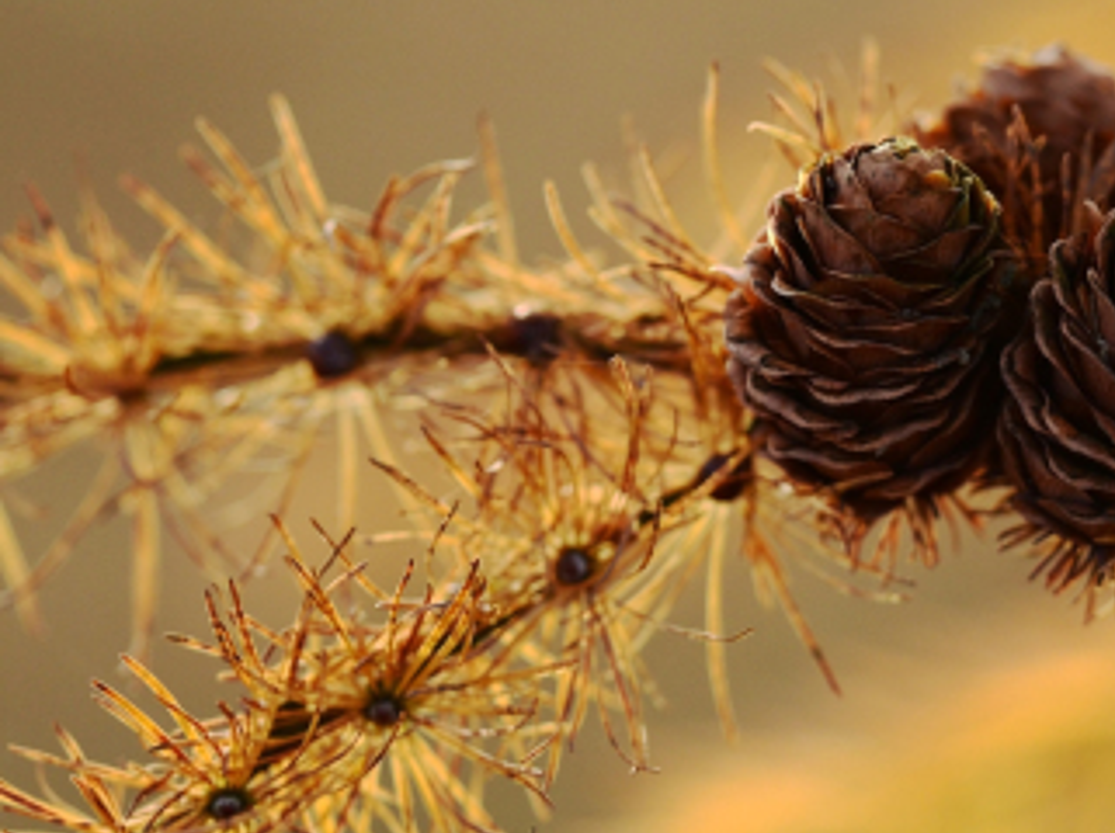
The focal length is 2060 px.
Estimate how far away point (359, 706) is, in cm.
16.2
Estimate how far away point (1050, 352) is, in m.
0.151
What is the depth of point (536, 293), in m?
0.193
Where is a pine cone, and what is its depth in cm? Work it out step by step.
Location: (873, 324)
Endpoints: (856, 511), (894, 140)
Span in the image = √((894 − 856)² + (511 − 140)²) = 373 px
Actual span ≈ 2.8 cm
Distance = focal length × actual span ÷ span in the image = 2060 × 2.8 ÷ 373 = 15.5 cm
